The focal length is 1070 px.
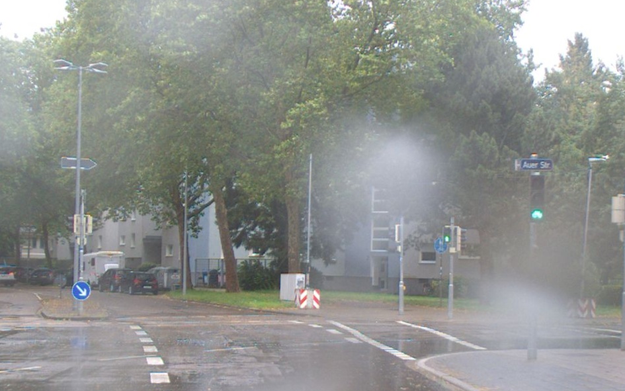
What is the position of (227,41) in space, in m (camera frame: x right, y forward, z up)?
(-3.45, 44.44, 6.01)

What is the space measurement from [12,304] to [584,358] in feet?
72.5

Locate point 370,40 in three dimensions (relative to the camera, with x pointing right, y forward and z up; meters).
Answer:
(2.53, 46.67, 6.36)

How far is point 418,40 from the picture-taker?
44.7 meters

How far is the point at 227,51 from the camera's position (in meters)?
45.2

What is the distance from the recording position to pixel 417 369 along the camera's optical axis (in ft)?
55.8

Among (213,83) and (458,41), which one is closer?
(213,83)

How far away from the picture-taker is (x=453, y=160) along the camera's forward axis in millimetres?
42723

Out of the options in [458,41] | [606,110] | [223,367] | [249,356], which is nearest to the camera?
[223,367]

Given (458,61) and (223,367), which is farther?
(458,61)

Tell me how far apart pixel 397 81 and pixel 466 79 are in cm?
529

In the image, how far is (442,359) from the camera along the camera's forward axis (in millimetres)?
18507

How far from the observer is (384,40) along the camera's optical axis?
1761 inches

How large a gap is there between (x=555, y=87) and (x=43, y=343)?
4242 centimetres

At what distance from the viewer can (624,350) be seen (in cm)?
2045

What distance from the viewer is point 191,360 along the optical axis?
18.2 metres

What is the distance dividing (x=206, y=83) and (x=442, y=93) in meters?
10.5

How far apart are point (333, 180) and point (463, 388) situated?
30.5 m

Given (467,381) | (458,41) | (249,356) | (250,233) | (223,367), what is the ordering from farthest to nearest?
(250,233)
(458,41)
(249,356)
(223,367)
(467,381)

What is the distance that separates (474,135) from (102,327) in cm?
1651

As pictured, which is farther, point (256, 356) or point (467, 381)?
point (256, 356)

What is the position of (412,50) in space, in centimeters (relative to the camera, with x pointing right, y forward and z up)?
(418, 4493, 574)

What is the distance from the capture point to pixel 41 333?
35245mm
